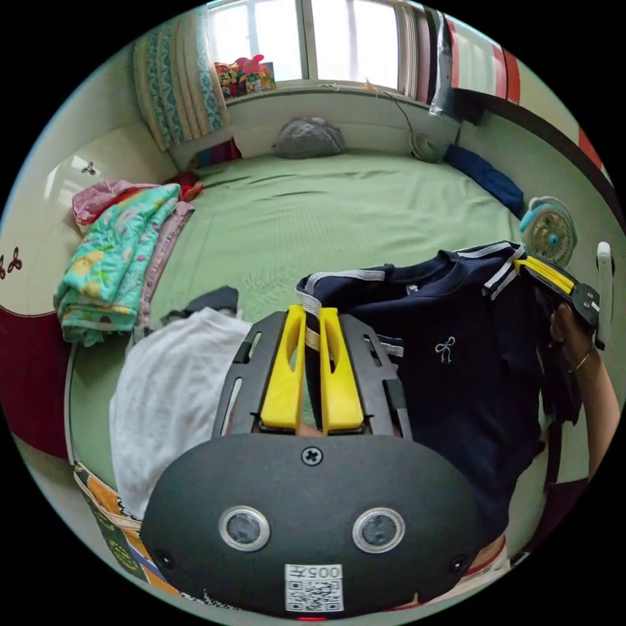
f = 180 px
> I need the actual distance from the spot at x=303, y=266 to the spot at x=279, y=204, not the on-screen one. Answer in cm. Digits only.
33.1
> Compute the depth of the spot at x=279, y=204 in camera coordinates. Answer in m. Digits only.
0.552
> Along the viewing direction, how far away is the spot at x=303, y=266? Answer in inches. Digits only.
15.5
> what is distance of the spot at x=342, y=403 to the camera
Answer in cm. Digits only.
6.9
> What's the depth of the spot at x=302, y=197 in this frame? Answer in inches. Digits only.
22.4
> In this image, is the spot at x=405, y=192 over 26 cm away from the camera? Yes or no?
Yes.
